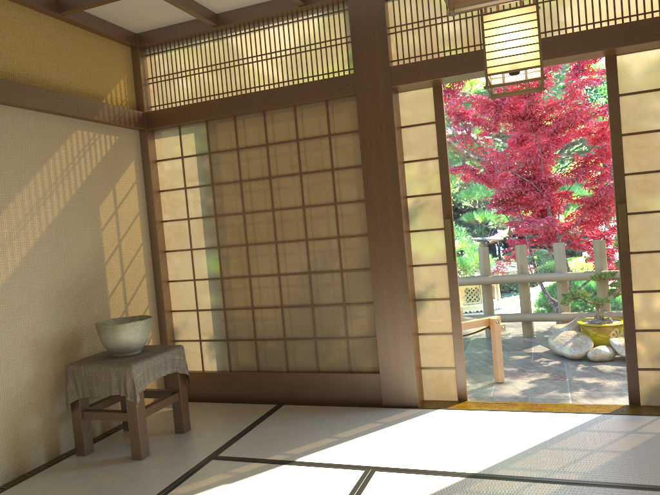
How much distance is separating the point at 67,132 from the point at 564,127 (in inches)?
208

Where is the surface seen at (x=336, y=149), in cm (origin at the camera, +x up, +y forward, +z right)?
(71, 417, 5)

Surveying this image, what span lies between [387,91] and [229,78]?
4.29ft

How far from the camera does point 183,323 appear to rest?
4.73 metres

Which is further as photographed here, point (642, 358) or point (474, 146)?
point (474, 146)

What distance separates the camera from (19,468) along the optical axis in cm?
341

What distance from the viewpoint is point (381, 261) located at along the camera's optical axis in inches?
158

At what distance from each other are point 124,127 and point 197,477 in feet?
8.89

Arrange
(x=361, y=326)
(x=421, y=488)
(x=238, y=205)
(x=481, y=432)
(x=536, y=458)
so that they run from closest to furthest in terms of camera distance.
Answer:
(x=421, y=488) → (x=536, y=458) → (x=481, y=432) → (x=361, y=326) → (x=238, y=205)

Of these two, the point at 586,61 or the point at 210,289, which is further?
the point at 586,61

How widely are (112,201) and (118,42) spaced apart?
127 centimetres

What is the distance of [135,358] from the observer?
142 inches

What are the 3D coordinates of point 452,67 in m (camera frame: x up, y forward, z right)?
(1.18, 3.76, 0.80)

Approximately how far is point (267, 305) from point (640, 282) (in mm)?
2604

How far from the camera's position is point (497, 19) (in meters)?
2.28

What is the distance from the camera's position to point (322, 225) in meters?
4.25

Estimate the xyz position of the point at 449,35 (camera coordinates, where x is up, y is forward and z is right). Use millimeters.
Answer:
(1421, 3835, 802)

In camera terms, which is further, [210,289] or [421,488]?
[210,289]

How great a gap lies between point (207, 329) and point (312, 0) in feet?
8.65

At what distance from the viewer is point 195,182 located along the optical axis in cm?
460

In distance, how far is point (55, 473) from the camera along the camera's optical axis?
3378 mm

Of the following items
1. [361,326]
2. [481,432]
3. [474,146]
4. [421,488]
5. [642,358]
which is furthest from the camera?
[474,146]

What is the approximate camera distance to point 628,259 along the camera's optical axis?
3639 millimetres
